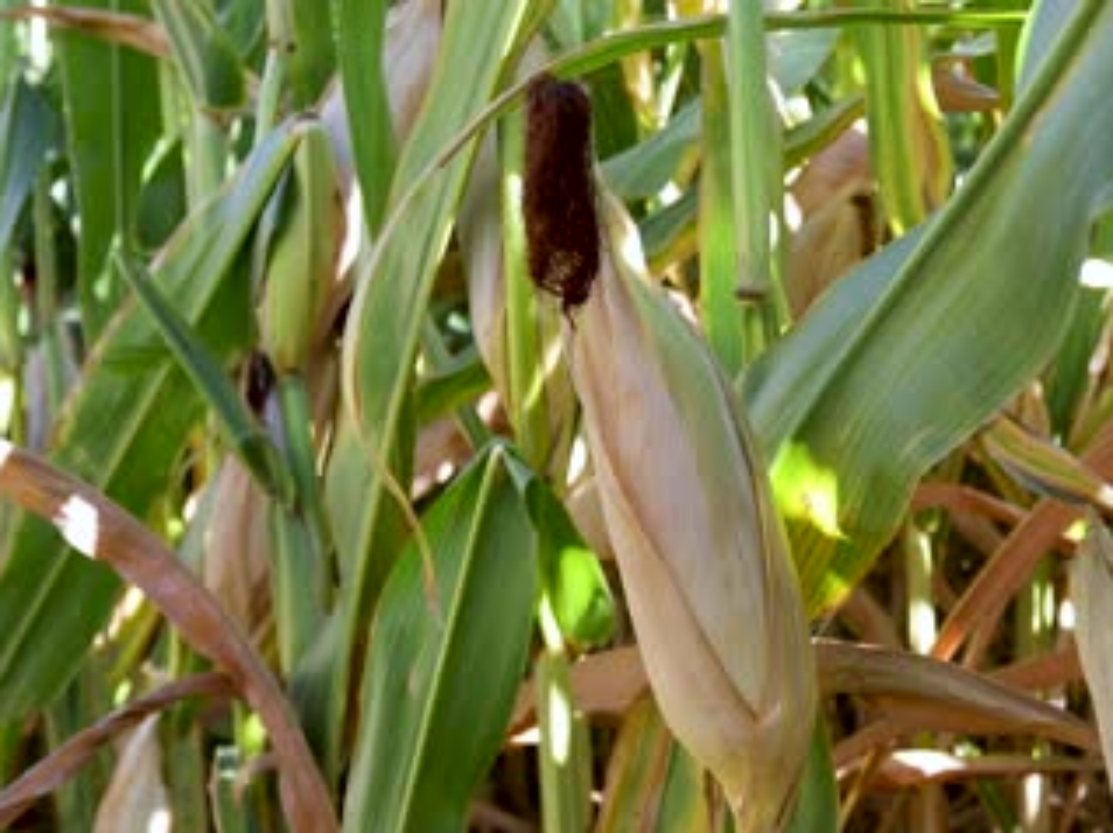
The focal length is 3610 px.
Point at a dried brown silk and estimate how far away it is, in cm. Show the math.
Pixel: (561, 190)
Edge pixels: (554, 78), (565, 309)
Size in the image = √((565 - 554)² + (309 - 78)²) = 231 px
Physical size ≈ 7.6 cm
Distance = focal length · physical size / size in the image = 3610 · 7.6 / 231 = 118.8 cm
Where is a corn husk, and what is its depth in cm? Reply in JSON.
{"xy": [698, 551], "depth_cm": 122.5}
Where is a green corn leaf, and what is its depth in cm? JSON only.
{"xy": [103, 456], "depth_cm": 183.1}
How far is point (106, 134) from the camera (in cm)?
200.3
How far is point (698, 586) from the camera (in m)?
1.23
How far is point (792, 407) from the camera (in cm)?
130.1
